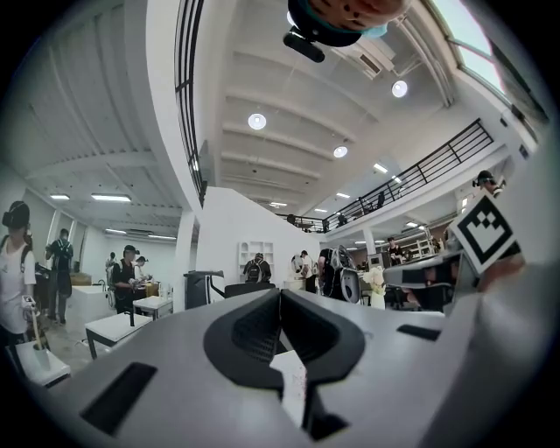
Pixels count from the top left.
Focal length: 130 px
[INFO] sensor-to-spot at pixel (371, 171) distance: 6.24 m
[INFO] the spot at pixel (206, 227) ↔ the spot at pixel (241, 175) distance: 4.73 m
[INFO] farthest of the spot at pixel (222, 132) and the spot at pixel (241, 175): the spot at pixel (241, 175)
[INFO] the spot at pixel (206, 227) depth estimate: 3.61 m
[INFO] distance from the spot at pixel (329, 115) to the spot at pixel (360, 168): 2.92 m
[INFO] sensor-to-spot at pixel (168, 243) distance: 4.90 m
